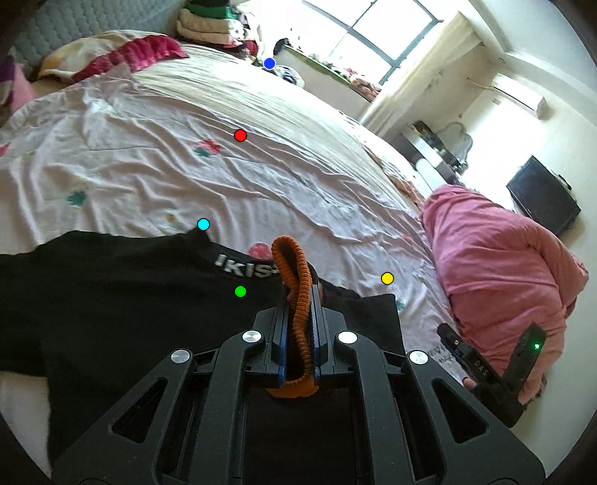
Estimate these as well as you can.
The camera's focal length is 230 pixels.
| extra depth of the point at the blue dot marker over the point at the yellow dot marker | 153.4 centimetres. |
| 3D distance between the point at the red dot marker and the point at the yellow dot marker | 45.8 centimetres. |
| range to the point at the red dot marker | 49.2 centimetres. |
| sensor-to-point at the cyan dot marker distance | 30.7 centimetres. |
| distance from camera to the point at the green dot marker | 27.0 centimetres. |
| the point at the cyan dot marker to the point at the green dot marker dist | 11.1 centimetres. |
